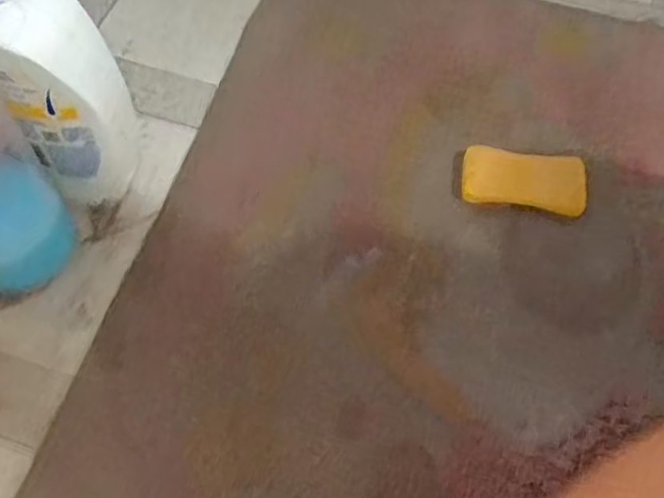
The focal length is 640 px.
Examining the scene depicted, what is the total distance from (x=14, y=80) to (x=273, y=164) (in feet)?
0.72

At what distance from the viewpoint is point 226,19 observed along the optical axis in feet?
2.21

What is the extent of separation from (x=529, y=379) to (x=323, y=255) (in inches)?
7.40

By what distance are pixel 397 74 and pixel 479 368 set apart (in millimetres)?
306

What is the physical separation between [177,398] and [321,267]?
0.15 m

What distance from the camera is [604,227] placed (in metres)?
0.55

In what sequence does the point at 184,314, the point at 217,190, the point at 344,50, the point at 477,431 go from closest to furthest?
the point at 477,431
the point at 184,314
the point at 217,190
the point at 344,50

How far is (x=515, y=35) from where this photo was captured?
666mm

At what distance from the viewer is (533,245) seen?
1.794 ft

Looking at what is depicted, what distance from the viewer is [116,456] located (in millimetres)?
438

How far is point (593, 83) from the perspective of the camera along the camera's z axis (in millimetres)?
640

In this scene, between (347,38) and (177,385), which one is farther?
(347,38)

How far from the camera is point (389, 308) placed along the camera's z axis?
0.51 m

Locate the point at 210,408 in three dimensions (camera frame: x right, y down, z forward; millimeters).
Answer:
(-89, 116, 464)

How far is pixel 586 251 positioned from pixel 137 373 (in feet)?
1.24

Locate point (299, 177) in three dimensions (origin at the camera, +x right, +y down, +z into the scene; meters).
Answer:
(-0.029, -0.063, 0.565)

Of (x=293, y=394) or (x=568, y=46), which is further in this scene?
(x=568, y=46)

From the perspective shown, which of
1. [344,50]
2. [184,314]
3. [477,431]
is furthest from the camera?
[344,50]

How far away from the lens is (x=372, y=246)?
541 mm

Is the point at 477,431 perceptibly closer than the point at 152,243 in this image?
Yes

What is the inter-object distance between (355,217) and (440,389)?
0.536 ft

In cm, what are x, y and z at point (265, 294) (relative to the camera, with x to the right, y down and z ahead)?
(-5.4, 3.6, 51.1)

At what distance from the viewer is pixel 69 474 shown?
429mm
